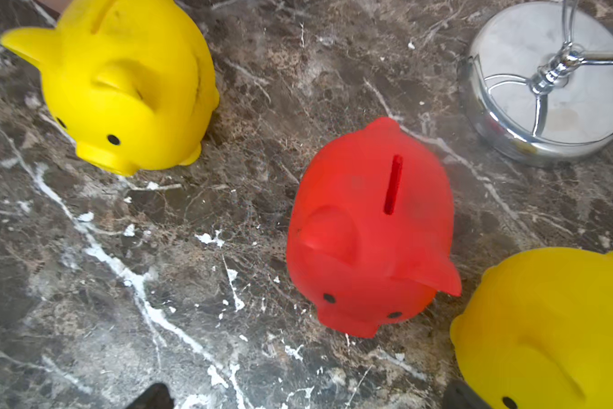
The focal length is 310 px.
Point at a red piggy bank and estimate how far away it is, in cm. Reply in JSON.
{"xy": [370, 236], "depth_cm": 14.9}
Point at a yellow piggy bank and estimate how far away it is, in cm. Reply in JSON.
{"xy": [122, 61], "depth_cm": 17.3}
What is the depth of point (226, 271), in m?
0.247
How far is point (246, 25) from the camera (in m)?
0.294
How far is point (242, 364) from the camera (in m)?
0.234
